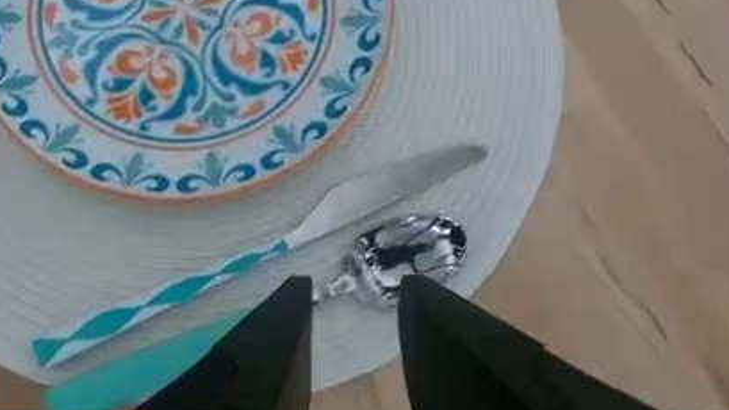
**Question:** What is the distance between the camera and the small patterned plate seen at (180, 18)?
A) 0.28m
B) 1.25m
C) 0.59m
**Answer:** A) 0.28m

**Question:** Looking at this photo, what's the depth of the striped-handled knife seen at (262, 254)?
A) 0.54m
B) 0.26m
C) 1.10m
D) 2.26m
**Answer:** B) 0.26m

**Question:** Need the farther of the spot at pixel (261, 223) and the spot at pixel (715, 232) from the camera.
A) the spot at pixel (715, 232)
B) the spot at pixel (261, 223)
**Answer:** A) the spot at pixel (715, 232)

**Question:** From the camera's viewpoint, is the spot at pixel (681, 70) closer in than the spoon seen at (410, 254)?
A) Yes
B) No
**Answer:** B) No

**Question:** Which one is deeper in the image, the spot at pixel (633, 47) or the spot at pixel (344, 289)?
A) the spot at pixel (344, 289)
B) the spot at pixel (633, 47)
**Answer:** B) the spot at pixel (633, 47)

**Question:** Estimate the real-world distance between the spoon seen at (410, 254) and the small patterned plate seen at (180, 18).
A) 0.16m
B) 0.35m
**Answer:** A) 0.16m

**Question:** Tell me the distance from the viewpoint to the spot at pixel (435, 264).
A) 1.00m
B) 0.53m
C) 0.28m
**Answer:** C) 0.28m

